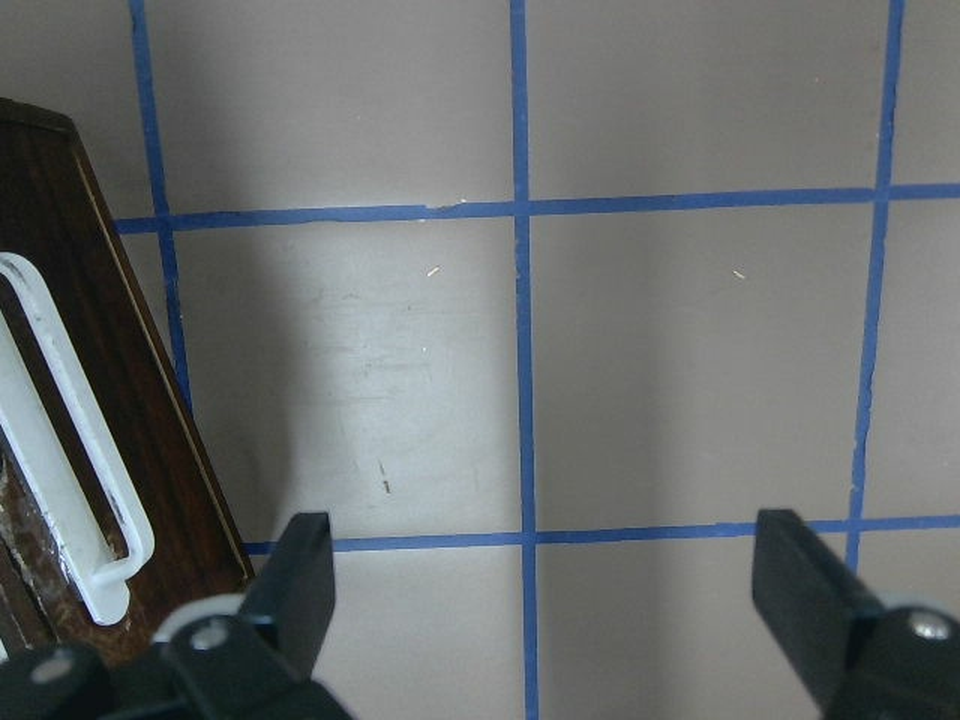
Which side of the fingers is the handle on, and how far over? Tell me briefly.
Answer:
Should be 8 in left.
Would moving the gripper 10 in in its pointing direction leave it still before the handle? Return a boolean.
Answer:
false
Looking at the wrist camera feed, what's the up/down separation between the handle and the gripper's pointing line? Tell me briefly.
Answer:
Shift 4 in down to line up.
